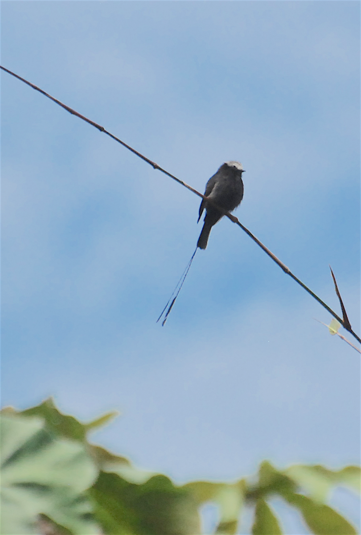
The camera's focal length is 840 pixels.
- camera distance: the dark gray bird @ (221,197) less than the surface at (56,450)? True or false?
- false
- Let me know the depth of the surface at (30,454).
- That's 60.6 centimeters.
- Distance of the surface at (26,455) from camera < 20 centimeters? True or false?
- false
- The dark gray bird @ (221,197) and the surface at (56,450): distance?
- It's about 61.6 centimeters.
